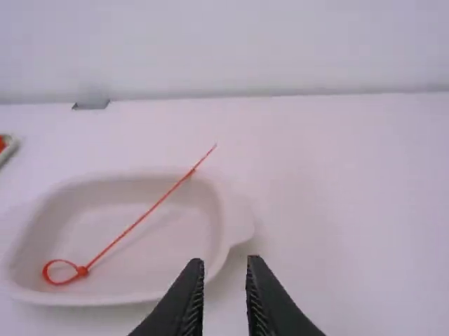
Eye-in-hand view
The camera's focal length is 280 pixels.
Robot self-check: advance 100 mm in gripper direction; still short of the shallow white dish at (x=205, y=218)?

Yes.

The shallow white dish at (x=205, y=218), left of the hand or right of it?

The shallow white dish at (x=205, y=218)? left.

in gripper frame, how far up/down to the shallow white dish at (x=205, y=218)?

Move the gripper 105 mm down.

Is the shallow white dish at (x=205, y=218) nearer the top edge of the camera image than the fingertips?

Yes.

